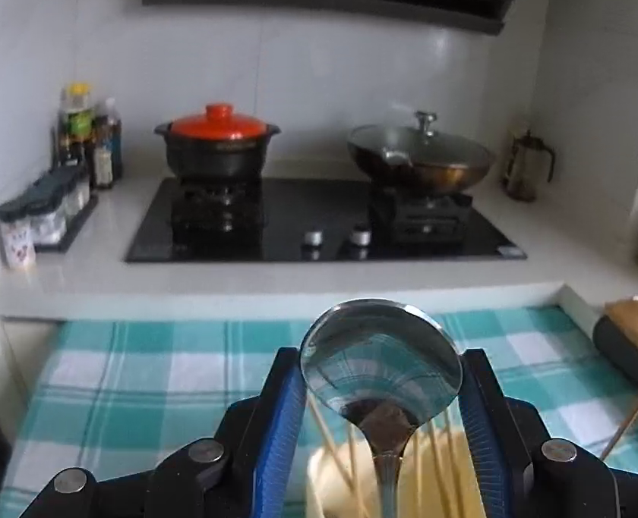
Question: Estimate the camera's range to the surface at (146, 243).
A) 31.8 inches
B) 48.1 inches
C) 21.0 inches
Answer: A

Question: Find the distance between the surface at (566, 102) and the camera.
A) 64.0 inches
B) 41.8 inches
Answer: B

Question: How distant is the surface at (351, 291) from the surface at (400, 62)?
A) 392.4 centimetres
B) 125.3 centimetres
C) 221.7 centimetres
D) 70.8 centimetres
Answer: D

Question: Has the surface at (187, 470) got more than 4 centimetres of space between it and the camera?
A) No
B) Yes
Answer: B

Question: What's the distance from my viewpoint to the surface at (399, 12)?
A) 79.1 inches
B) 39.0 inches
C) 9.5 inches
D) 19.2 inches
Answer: B

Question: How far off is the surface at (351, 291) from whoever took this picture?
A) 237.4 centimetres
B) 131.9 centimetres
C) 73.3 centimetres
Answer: C

